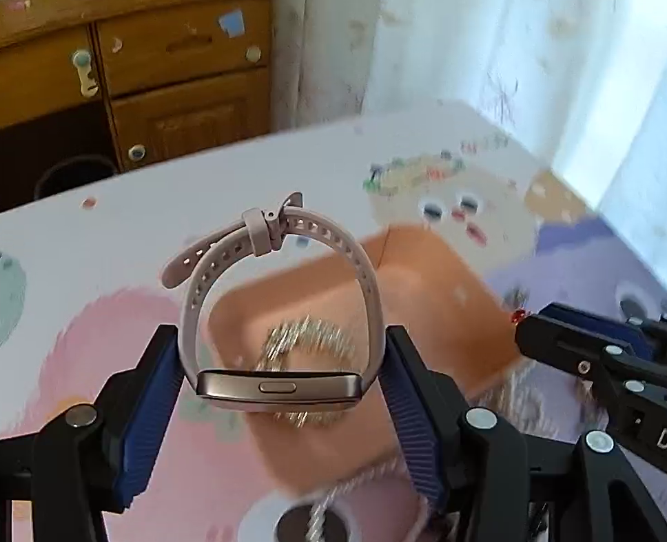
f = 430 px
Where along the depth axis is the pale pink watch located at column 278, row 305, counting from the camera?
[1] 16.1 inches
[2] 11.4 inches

[2] 11.4 inches

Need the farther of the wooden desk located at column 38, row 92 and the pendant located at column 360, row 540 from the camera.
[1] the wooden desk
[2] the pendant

[1] the wooden desk

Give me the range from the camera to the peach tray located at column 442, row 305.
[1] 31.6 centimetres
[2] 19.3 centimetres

[1] 31.6 centimetres

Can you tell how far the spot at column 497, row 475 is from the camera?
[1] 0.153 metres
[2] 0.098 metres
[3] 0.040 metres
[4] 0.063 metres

[4] 0.063 metres

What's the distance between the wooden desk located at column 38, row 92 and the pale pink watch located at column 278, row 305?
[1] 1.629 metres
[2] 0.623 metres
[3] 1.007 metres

[2] 0.623 metres

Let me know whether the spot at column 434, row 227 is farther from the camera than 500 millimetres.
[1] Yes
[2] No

[2] No

